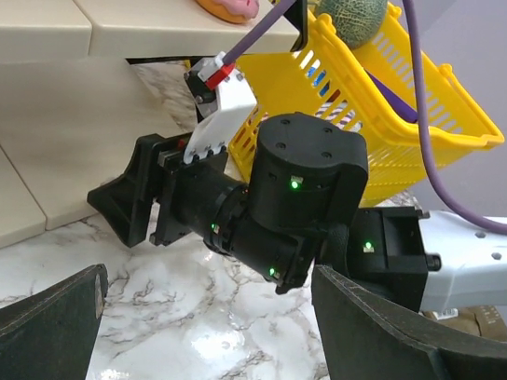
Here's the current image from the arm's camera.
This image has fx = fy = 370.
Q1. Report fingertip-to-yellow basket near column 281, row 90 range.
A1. 37.6 centimeters.

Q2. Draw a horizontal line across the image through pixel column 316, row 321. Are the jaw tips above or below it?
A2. Above.

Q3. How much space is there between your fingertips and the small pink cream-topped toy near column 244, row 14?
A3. 20.9 centimeters.

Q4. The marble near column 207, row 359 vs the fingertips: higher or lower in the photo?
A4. Lower.

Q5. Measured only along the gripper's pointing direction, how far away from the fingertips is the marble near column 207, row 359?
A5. 6.0 centimeters.

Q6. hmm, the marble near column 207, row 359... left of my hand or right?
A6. Left.

